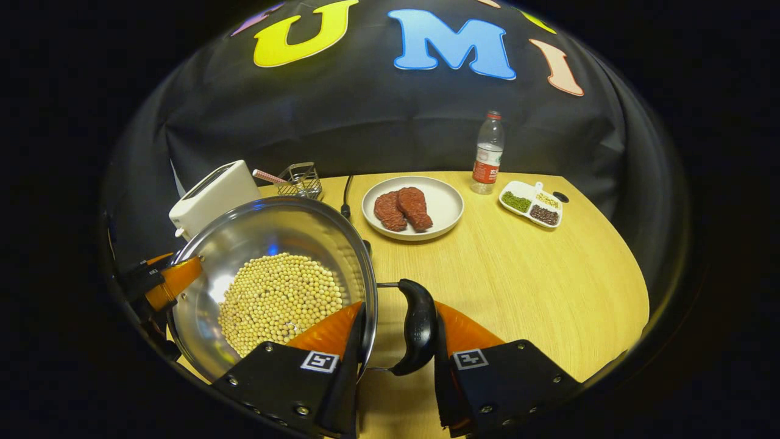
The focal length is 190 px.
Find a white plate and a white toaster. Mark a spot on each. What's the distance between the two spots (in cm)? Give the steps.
White plate: at (442, 197), depth ≈ 42.6 cm
White toaster: at (226, 189), depth ≈ 27.8 cm
Offset in the image plane ≈ 44.2 cm
Depth offset = 42.6 - 27.8 = 14.8 cm
Total distance = √(offset in the image plane² + depth offset²) = √(44.2² + 14.8²) = 46.6 cm
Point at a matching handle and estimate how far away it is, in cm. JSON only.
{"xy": [421, 322], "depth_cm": 9.9}
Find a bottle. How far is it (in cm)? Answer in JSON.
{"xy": [491, 132], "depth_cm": 33.8}
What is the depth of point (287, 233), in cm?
21.9
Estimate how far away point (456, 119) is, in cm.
43.7
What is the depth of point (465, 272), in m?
0.282
